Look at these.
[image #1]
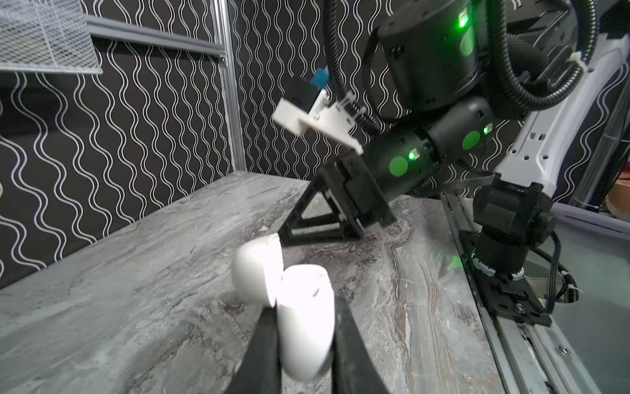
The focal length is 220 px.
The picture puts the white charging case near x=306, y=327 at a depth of 6.9 cm.
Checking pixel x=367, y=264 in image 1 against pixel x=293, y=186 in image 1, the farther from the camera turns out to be pixel x=293, y=186 in image 1.
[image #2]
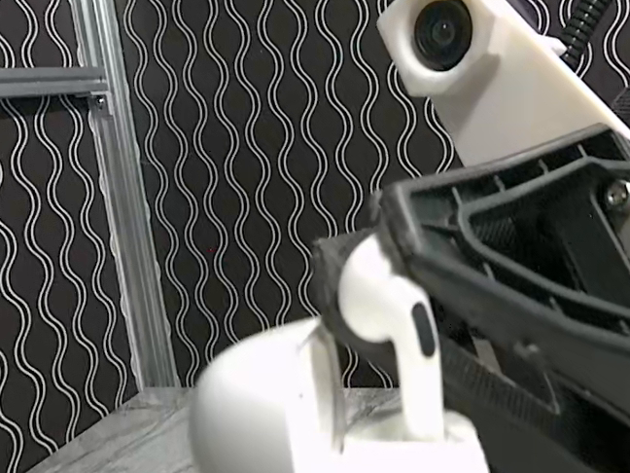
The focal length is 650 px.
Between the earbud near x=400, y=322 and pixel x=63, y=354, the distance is 85.7 cm.
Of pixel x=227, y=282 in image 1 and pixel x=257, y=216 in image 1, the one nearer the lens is pixel x=227, y=282 in image 1.
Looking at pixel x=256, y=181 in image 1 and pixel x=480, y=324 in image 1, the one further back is pixel x=256, y=181 in image 1.
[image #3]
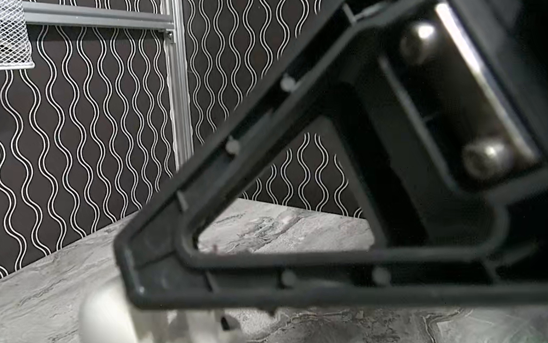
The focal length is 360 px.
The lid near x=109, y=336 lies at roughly 7.1 cm from the camera.
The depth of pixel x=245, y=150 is 7.3 cm.
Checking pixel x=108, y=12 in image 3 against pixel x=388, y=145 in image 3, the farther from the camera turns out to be pixel x=108, y=12 in image 3.
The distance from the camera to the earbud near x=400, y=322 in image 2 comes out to 9.5 cm.
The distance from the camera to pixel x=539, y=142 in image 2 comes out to 18.2 cm.
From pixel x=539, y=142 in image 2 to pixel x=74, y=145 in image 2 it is 82.2 cm.
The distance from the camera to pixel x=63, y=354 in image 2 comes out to 88.5 cm.
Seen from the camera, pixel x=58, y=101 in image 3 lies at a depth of 63.3 cm.
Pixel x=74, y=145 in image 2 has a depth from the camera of 91.0 cm.
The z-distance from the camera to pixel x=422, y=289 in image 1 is 35.2 cm.
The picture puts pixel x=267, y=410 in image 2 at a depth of 8.2 cm.
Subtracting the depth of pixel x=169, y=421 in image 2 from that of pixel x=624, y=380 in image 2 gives -73.0 cm.
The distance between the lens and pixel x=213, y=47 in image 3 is 86.1 cm.
